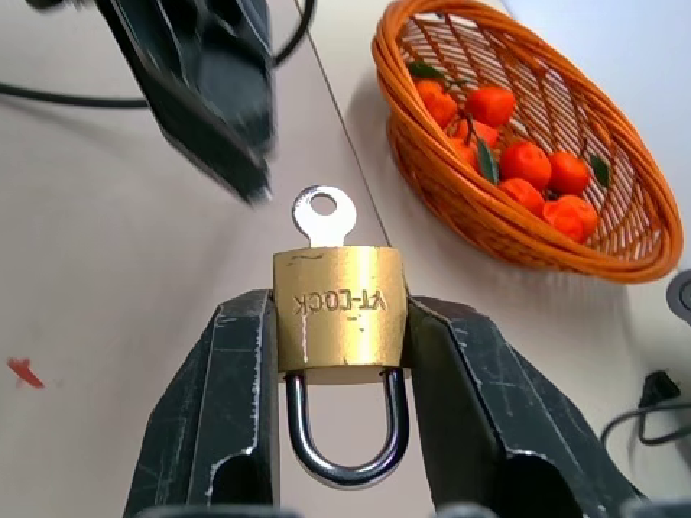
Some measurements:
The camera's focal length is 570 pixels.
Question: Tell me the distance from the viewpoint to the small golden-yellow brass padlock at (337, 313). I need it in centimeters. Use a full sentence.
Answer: The small golden-yellow brass padlock at (337, 313) has a depth from the camera of 9.4 cm.

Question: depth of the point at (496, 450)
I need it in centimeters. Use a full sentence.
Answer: The range from the camera to the point at (496, 450) is 6.3 cm.

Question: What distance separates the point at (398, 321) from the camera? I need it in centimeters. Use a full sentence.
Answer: From where the picture was taken, the point at (398, 321) is about 9.8 cm away.

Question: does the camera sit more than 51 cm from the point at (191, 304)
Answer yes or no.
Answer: no

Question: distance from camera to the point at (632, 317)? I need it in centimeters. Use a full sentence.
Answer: The point at (632, 317) lies at roughly 49.5 cm from the camera.

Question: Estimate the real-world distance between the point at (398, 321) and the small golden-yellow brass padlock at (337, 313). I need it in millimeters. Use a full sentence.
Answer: The distance separating the point at (398, 321) and the small golden-yellow brass padlock at (337, 313) is roughly 11 mm.

